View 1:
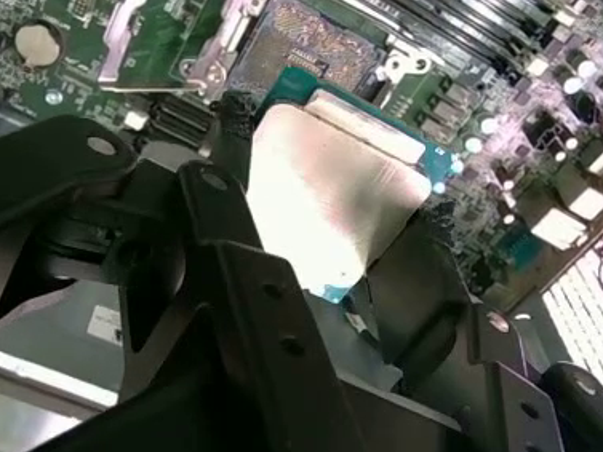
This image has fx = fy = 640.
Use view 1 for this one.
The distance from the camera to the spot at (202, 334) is 3.4 inches.
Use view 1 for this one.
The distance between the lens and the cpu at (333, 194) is 5.8 inches.
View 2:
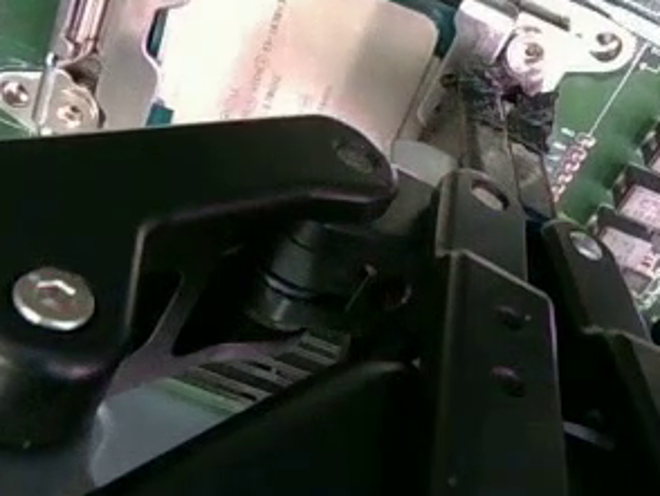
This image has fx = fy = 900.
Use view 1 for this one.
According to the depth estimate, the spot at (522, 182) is 13.3 inches from the camera.
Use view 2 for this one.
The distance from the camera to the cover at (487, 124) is 5.8 inches.
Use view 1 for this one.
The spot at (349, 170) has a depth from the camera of 5.7 inches.
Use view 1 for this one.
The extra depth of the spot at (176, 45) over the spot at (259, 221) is 5.6 inches.
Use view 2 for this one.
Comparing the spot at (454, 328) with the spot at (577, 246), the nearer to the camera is the spot at (454, 328).
